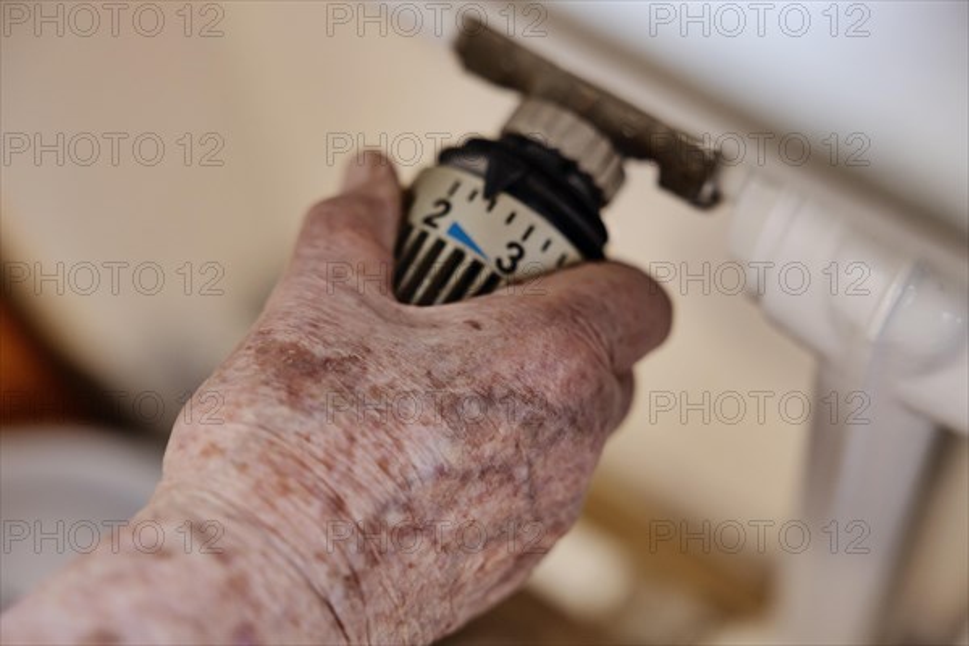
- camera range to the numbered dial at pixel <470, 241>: 413 mm.
